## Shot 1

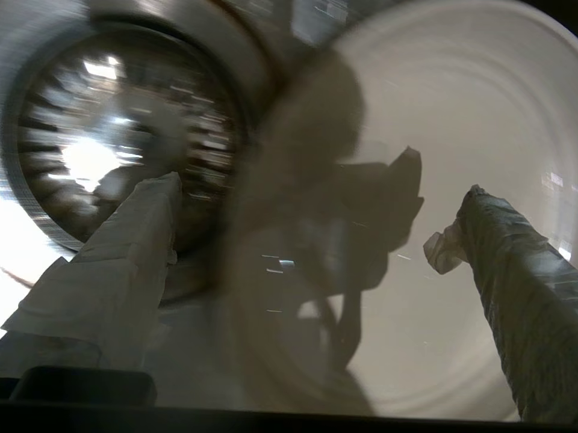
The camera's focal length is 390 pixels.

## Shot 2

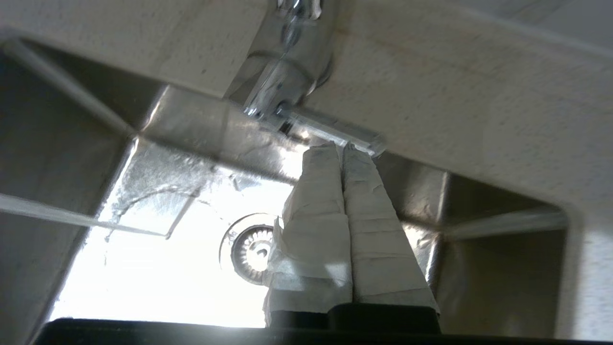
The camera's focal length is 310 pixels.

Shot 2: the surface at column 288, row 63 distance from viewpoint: 7.2 inches
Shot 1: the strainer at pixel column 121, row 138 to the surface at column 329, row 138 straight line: 3.0 inches
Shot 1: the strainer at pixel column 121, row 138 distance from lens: 5.2 inches
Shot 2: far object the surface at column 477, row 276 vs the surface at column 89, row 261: the surface at column 89, row 261
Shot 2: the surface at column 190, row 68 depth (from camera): 10.1 inches
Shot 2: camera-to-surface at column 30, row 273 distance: 14.5 inches
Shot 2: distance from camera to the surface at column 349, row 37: 10.4 inches
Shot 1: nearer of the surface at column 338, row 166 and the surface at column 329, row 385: the surface at column 338, row 166
